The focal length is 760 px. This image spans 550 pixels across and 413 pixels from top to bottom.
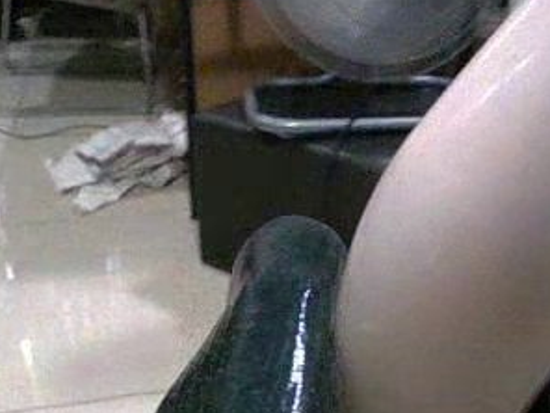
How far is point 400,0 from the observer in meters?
1.07

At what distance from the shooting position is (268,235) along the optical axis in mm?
109

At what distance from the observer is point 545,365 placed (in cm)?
6.1

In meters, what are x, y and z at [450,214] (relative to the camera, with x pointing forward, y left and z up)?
(0.059, -0.014, -0.001)

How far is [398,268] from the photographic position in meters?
0.06

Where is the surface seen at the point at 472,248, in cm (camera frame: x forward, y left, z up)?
(5.8, -1.6, -0.3)

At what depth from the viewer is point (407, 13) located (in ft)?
3.55

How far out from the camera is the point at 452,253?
58 millimetres

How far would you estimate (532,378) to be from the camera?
2.41 inches

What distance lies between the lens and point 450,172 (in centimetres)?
6.0

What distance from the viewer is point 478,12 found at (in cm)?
112.5
